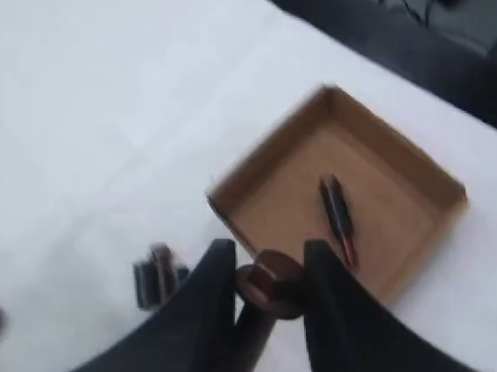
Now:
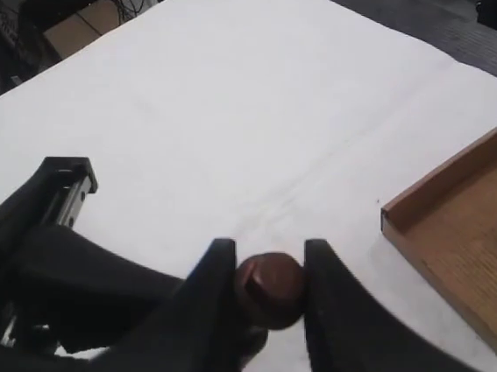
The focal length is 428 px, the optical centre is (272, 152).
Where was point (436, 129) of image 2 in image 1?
[264, 98]
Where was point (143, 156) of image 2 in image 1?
out of view
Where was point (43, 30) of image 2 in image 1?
out of view
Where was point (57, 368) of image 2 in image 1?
moved
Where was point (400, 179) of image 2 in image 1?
[229, 155]
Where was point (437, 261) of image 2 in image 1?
[262, 235]
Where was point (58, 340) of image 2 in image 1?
moved
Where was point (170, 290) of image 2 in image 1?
on the gripper
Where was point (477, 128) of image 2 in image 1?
[301, 92]
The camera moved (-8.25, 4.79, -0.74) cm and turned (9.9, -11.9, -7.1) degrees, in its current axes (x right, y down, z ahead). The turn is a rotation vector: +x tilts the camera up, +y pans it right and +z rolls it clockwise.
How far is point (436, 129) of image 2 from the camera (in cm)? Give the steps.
In image 1: (264, 98)
Lens distortion: small
Without the rotation = (264, 98) rotated by (-9.9, 11.9, 7.1) degrees = (356, 177)
Parallax in x = 356 - 436 = -80 px
Pixels from centre = 356 - 272 = 84 px
Depth = (focal length * move right - pixels from centre * move ahead) / parallax = (428 * (-8.25) - 84 * (-0.74)) / (-80) = (-3531 - (-62.16)) / (-80) = -3468.84 / (-80) = 43.4 cm
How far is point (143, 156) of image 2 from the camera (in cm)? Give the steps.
In image 1: out of view, so can't triangulate
Depth ~ 48.8 cm
